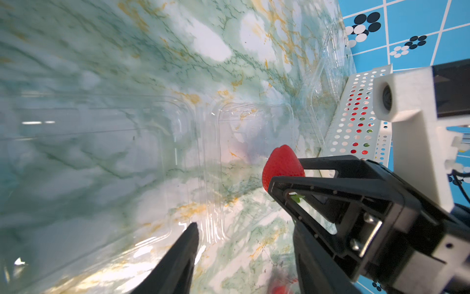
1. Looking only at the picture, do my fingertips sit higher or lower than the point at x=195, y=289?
higher
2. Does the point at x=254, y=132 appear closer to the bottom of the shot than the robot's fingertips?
no
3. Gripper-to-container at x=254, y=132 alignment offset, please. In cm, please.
right by 1.3cm / up by 1.2cm
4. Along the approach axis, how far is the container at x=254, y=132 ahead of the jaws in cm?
10.1cm
